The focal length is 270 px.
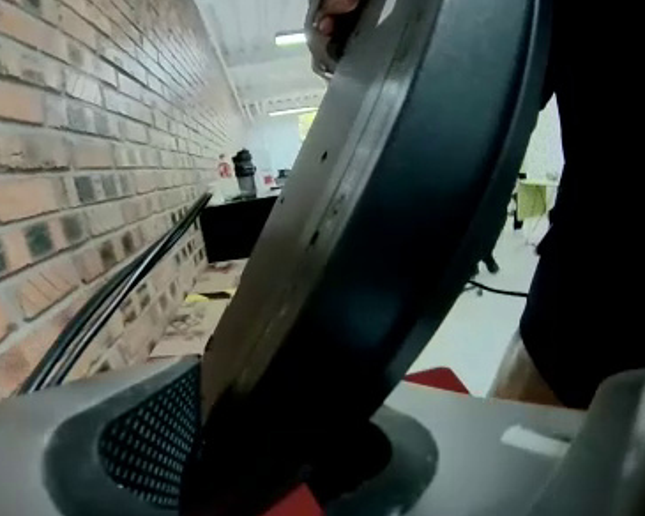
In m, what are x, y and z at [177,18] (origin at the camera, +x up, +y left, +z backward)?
(1.137, 0.606, -0.832)

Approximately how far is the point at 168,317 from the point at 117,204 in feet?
1.072

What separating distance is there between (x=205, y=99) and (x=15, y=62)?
4.737 ft

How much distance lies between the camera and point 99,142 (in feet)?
1.116

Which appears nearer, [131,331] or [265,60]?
[131,331]

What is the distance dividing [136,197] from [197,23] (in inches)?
65.80

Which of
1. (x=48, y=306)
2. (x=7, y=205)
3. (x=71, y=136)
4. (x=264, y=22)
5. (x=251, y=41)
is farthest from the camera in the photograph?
(x=251, y=41)

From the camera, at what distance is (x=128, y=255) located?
430 millimetres

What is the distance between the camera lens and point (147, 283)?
50.5cm

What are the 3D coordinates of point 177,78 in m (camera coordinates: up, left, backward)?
(0.720, 0.539, -0.807)

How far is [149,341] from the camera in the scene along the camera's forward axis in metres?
0.484

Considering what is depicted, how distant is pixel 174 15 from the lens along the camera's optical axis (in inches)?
30.44

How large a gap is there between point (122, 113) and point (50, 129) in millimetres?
250

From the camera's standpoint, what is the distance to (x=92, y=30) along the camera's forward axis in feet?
0.908

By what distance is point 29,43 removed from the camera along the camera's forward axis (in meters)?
0.143

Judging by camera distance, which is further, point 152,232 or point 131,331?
point 152,232

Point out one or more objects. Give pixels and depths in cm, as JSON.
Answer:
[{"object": "keyboard", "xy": [382, 189], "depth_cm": 6.0}]

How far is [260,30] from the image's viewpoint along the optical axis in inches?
103.85
